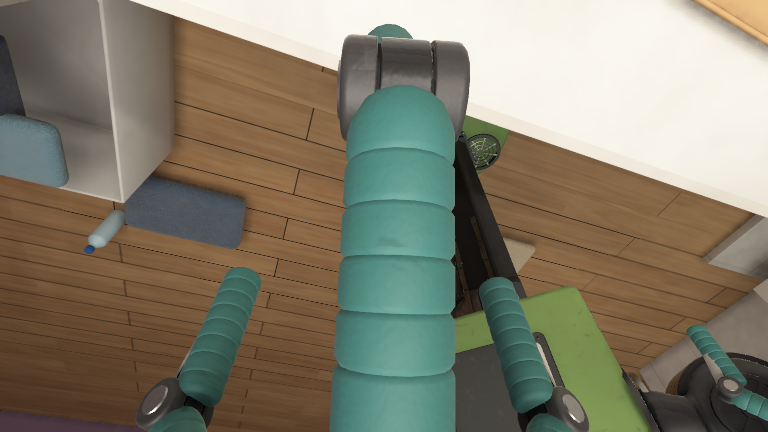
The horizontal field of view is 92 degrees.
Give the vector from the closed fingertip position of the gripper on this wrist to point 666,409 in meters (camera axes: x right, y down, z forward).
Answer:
(0.257, 0.171, 0.202)

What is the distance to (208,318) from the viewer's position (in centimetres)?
12.4

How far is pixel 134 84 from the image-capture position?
1.075 m

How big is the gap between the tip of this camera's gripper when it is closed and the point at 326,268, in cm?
185.2

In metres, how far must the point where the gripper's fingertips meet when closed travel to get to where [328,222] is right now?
1.637

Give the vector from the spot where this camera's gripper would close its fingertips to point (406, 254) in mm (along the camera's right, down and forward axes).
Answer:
(5, 1, -92)

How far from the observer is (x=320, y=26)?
41.6cm

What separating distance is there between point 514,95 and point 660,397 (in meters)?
0.355

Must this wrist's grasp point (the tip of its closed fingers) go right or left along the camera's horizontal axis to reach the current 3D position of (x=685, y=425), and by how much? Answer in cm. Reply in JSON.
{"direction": "right", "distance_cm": 26.5}

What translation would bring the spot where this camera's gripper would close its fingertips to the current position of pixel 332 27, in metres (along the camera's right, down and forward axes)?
(-0.055, -0.215, 0.286)

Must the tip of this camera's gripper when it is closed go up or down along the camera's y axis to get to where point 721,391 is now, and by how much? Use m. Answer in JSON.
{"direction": "down", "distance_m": 0.123}

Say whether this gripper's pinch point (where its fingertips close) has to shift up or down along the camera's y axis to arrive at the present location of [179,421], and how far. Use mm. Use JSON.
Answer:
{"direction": "down", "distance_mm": 51}

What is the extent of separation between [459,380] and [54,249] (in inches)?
87.50

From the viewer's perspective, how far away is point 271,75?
1.327 metres

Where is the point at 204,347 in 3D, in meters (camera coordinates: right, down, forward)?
(-0.055, 0.041, 0.114)

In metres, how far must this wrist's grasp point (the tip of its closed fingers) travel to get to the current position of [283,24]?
0.374

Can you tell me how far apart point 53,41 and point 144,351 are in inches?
75.33

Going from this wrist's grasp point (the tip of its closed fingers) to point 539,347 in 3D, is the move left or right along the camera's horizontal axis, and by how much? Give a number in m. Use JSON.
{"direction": "right", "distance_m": 0.179}

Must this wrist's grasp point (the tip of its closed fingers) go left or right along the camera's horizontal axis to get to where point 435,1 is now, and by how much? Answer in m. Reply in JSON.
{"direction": "right", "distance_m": 0.059}

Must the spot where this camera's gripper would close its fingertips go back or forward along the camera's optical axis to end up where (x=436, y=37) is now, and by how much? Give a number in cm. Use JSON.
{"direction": "forward", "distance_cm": 29.3}
